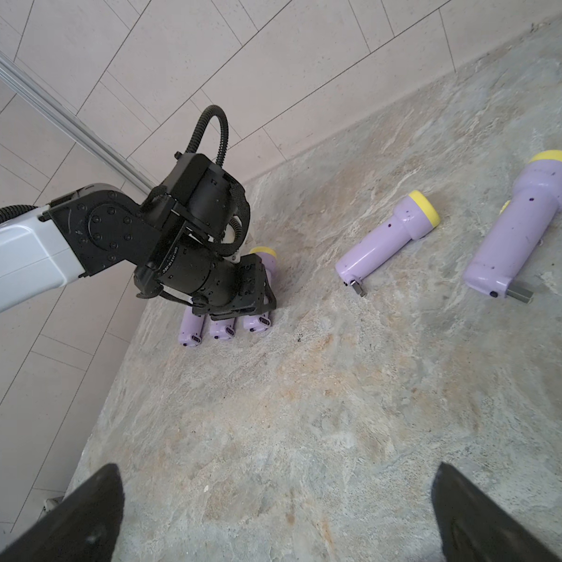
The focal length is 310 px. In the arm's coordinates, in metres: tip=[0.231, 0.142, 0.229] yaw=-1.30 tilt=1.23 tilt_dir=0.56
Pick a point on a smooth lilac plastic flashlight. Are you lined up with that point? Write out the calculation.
Smooth lilac plastic flashlight: at (550, 182)
Going straight down, the gripper lands at: (464, 531)
Offset right in the picture ~ 0.151 m
Offset up in the picture ~ 0.215 m
Picture right, in the arm's axes = (cos(yaw), sin(yaw)) = (cos(-1.30), sin(-1.30)) = (0.267, -0.964)
Picture up, in the arm's axes = (-sin(yaw), cos(yaw)) = (0.964, 0.267)
Move = offset right * picture right + offset up * picture up = 0.151 * (0.267, -0.964) + 0.215 * (0.964, 0.267) = (0.248, -0.088) m
Target = tip + move = (0.231, 0.142) + (0.248, -0.088) = (0.479, 0.054) m
Distance to move = sqrt(0.248**2 + (-0.088)**2) = 0.263 m
Lined up (within 0.02 m)? 0.263 >= 0.02, so no
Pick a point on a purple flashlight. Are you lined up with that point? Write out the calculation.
Purple flashlight: at (256, 322)
Going straight down, the gripper lands at: (464, 531)
Offset right in the picture ~ -0.186 m
Offset up in the picture ~ 0.231 m
Picture right, in the arm's axes = (cos(yaw), sin(yaw)) = (cos(-1.30), sin(-1.30)) = (0.267, -0.964)
Picture up, in the arm's axes = (-sin(yaw), cos(yaw)) = (0.964, 0.267)
Move = offset right * picture right + offset up * picture up = -0.186 * (0.267, -0.964) + 0.231 * (0.964, 0.267) = (0.173, 0.241) m
Target = tip + move = (0.231, 0.142) + (0.173, 0.241) = (0.404, 0.383) m
Distance to move = sqrt(0.173**2 + 0.241**2) = 0.297 m
Lined up (within 0.02 m)? 0.297 >= 0.02, so no
